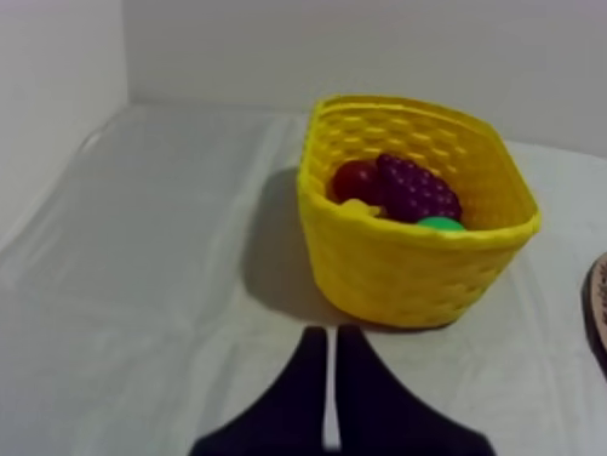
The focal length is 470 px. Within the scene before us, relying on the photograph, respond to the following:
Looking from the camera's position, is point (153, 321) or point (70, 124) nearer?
point (153, 321)

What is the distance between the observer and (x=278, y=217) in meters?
0.488

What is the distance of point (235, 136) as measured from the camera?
634 mm

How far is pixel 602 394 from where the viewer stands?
308 mm

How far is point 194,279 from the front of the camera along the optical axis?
416 millimetres

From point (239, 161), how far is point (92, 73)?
272mm

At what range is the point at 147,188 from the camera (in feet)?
1.761

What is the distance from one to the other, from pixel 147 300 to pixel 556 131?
0.641m

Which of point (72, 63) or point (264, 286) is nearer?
point (264, 286)

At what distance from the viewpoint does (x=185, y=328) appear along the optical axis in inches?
14.57

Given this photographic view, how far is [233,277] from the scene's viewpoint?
418 millimetres

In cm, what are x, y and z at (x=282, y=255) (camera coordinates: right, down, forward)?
(-1.9, 2.6, 44.0)

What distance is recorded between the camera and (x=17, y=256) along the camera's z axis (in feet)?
1.456

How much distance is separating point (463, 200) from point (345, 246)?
8.13 inches

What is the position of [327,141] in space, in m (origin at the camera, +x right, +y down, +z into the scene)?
(0.025, -0.090, 0.480)

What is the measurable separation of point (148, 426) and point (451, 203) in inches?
13.18

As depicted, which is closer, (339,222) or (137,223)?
(339,222)

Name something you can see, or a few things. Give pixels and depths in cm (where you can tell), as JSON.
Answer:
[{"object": "small red fruit", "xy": [356, 180], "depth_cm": 48.2}, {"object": "pear", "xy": [440, 222]}]
